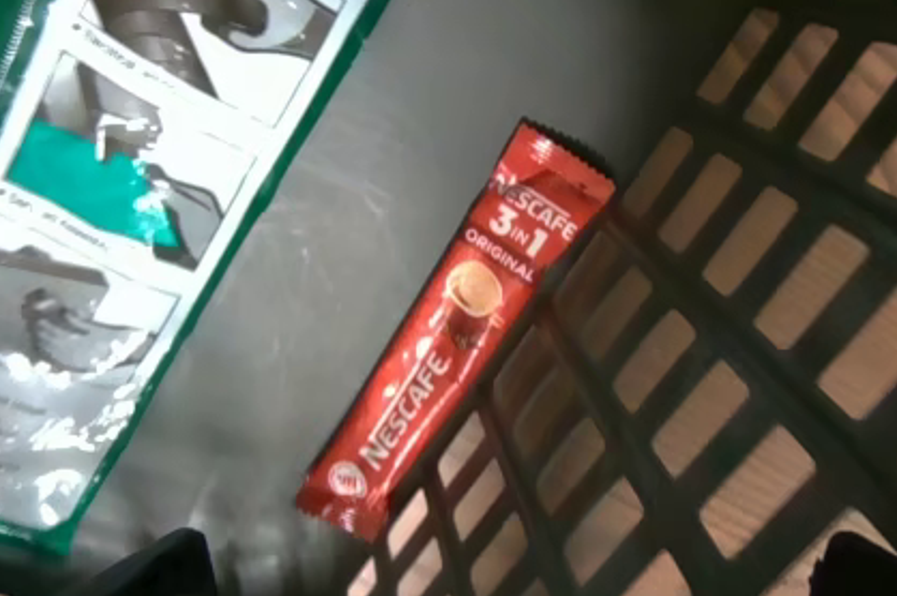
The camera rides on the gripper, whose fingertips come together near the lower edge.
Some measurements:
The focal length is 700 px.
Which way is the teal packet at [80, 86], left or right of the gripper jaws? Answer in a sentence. Measured against the claw, the teal packet at [80, 86] lies left.
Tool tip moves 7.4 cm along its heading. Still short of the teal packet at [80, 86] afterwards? yep
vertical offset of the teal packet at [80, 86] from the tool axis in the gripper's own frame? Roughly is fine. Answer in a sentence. Viewed through the wrist-mounted camera, the teal packet at [80, 86] is displaced vertically from the gripper's boresight by 5 cm up.
